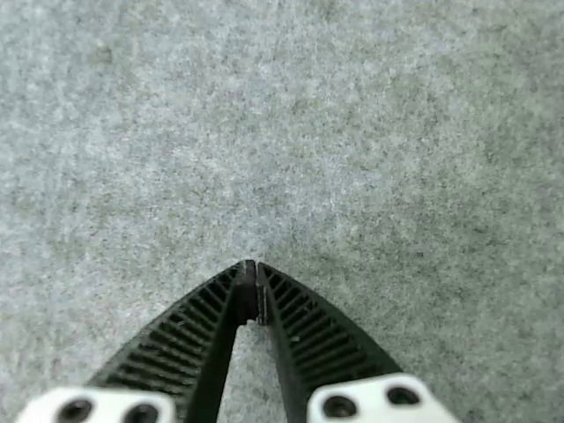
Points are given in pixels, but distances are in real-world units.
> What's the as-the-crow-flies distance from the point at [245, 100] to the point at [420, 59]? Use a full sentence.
Going straight from the point at [245, 100] to the point at [420, 59] covers 0.058 m.
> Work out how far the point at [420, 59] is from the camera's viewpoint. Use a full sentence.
The distance from the camera to the point at [420, 59] is 0.128 m.
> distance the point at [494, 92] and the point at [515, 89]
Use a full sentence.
A straight line from the point at [494, 92] to the point at [515, 89] would be 0.006 m long.
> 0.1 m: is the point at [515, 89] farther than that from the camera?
Yes.
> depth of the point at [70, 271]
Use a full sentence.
From the viewpoint of this photo, the point at [70, 271] is 0.140 m away.
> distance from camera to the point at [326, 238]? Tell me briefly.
The depth of the point at [326, 238] is 0.128 m.
